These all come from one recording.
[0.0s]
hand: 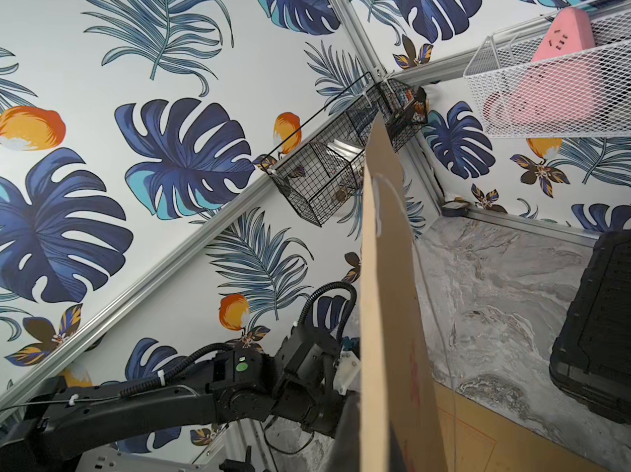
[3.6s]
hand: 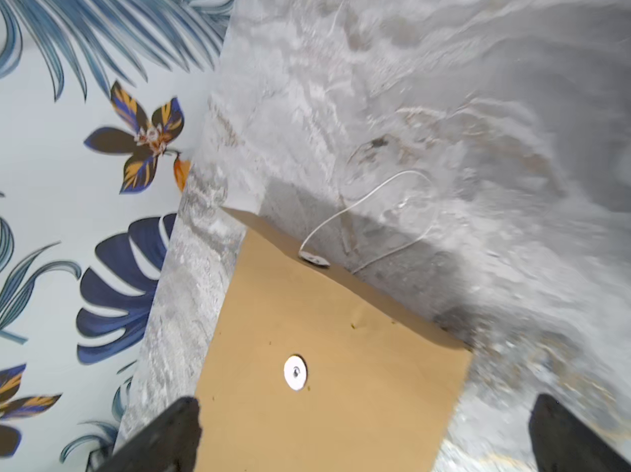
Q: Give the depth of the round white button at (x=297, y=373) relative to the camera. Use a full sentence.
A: The camera is separated from the round white button at (x=297, y=373) by 28.1 centimetres.
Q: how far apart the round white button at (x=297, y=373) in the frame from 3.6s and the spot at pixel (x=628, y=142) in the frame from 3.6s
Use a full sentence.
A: A string stretched from the round white button at (x=297, y=373) in the frame from 3.6s to the spot at pixel (x=628, y=142) in the frame from 3.6s would measure 26.0 centimetres.
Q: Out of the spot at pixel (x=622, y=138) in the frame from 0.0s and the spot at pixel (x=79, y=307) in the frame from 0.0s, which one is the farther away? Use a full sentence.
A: When the spot at pixel (x=622, y=138) in the frame from 0.0s and the spot at pixel (x=79, y=307) in the frame from 0.0s are compared by camera distance, the farther is the spot at pixel (x=79, y=307) in the frame from 0.0s.
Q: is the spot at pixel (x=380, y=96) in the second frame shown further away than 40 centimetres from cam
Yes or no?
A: no
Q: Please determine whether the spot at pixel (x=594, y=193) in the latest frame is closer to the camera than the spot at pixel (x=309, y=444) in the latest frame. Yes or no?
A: yes
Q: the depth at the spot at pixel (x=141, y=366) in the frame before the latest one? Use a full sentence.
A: The z-distance from the camera to the spot at pixel (x=141, y=366) in the frame before the latest one is 78.4 centimetres.
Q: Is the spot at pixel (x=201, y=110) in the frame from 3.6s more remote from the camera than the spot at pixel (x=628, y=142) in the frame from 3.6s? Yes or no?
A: yes
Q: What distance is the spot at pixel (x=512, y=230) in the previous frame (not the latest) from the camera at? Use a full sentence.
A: Looking through the camera, the spot at pixel (x=512, y=230) in the previous frame (not the latest) is about 75.6 centimetres away.
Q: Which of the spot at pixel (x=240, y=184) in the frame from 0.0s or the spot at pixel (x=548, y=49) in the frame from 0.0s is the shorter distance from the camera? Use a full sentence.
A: The nearer to the camera, of the spot at pixel (x=240, y=184) in the frame from 0.0s and the spot at pixel (x=548, y=49) in the frame from 0.0s, is the spot at pixel (x=548, y=49) in the frame from 0.0s.
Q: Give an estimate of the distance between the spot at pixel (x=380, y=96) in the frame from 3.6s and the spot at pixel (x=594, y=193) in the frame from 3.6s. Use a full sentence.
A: The spot at pixel (x=380, y=96) in the frame from 3.6s and the spot at pixel (x=594, y=193) in the frame from 3.6s sit about 16.5 centimetres from each other.
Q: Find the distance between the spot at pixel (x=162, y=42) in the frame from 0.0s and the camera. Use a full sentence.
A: The scene depth at the spot at pixel (x=162, y=42) in the frame from 0.0s is 68.0 centimetres.
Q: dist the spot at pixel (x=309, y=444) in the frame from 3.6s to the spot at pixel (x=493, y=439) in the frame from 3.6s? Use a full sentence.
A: The straight-line distance between the spot at pixel (x=309, y=444) in the frame from 3.6s and the spot at pixel (x=493, y=439) in the frame from 3.6s is 14.0 centimetres.
